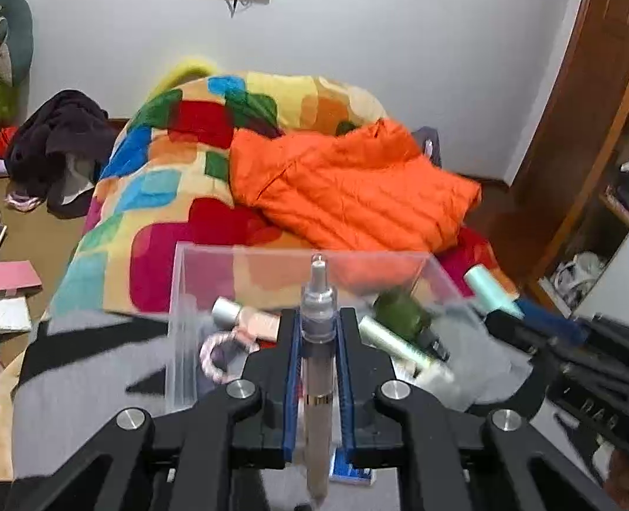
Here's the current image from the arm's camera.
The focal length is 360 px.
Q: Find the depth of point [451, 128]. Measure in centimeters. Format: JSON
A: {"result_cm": 202.6}
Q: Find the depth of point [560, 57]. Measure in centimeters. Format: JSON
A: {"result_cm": 171.6}
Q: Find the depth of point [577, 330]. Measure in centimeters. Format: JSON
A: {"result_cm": 17.7}
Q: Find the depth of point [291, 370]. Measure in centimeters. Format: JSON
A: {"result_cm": 9.4}
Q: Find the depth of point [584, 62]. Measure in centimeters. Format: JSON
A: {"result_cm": 154.4}
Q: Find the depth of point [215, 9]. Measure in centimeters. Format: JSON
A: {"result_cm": 130.2}
